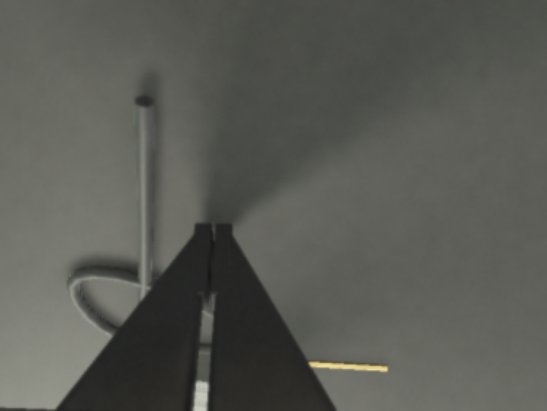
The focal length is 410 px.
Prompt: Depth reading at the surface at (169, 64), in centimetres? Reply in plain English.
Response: Somewhere near 9.3 centimetres.

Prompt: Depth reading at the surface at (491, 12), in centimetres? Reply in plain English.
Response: Somewhere near 8.9 centimetres.

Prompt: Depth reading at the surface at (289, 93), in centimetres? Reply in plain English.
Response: Somewhere near 10.0 centimetres.

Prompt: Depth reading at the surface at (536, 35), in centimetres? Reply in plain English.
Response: Somewhere near 9.3 centimetres.

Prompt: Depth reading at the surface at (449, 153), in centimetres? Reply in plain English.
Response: Somewhere near 11.7 centimetres.

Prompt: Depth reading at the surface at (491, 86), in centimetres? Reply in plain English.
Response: Somewhere near 10.2 centimetres.

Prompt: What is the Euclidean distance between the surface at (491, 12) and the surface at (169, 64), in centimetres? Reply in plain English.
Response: approx 7.0 centimetres

